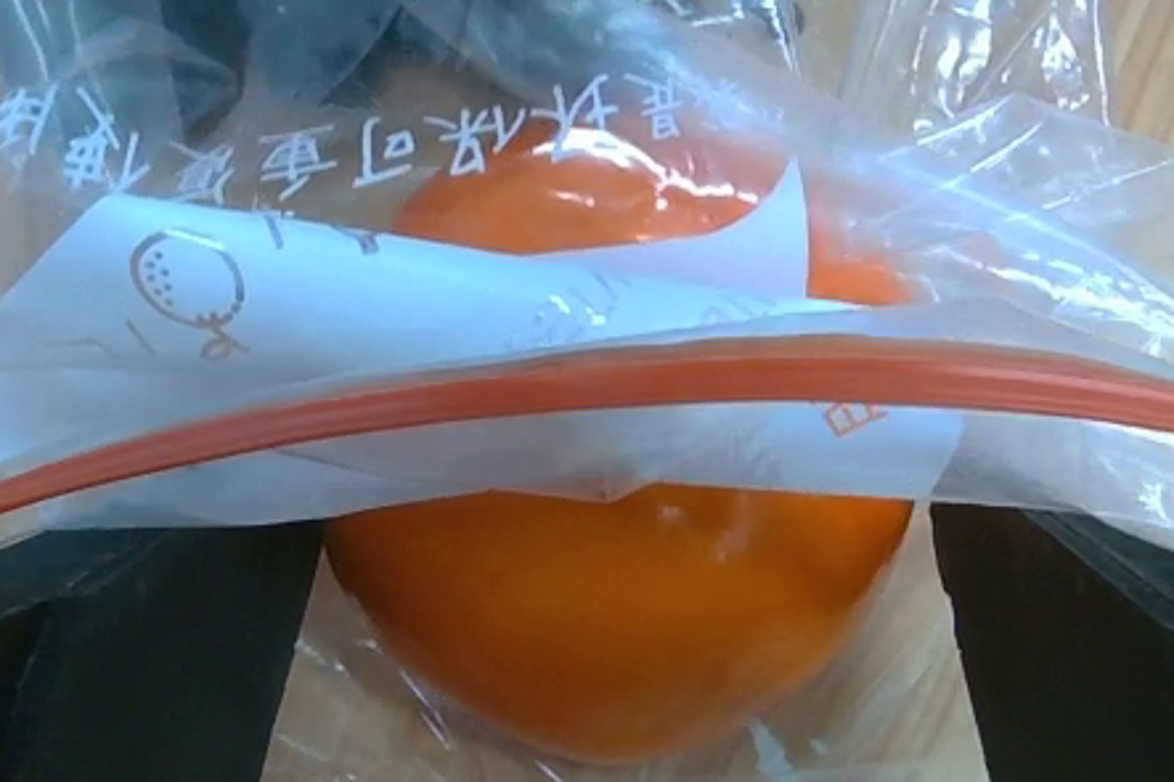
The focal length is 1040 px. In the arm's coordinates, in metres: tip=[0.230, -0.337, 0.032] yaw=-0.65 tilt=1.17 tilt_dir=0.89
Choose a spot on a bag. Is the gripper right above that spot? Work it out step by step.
Bag: at (600, 189)
Where the gripper would land: (625, 453)
Offset right in the image ≈ -0.007 m
Offset up in the image ≈ 0.020 m
Image right, in the arm's axes = (cos(yaw), sin(yaw)) = (cos(-0.65), sin(-0.65)) = (0.796, -0.605)
Image up, in the arm's axes = (-sin(yaw), cos(yaw)) = (0.605, 0.796)
Move = offset right × image right + offset up × image up = -0.007 × (0.796, -0.605) + 0.020 × (0.605, 0.796) = (0.007, 0.020) m
Goal = tip + move = (0.230, -0.337) + (0.007, 0.020) = (0.237, -0.317) m
Distance to move = √(0.007² + 0.020²) = 0.021 m
Lined up (within 0.02 m)? 0.021 ≥ 0.02, so no
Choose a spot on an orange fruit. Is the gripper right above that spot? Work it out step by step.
Orange fruit: at (610, 632)
Where the gripper would land: (625, 453)
Offset right in the image ≈ -0.003 m
Offset up in the image ≈ -0.025 m
Image right, in the arm's axes = (cos(yaw), sin(yaw)) = (cos(-0.65), sin(-0.65)) = (0.796, -0.605)
Image up, in the arm's axes = (-sin(yaw), cos(yaw)) = (0.605, 0.796)
Move = offset right × image right + offset up × image up = -0.003 × (0.796, -0.605) + (-0.025) × (0.605, 0.796) = (-0.018, -0.018) m
Goal = tip + move = (0.230, -0.337) + (-0.018, -0.018) = (0.212, -0.355) m
Distance to move = √((-0.018)² + (-0.018)²) = 0.025 m
Lined up (within 0.02 m)? 0.025 ≥ 0.02, so no
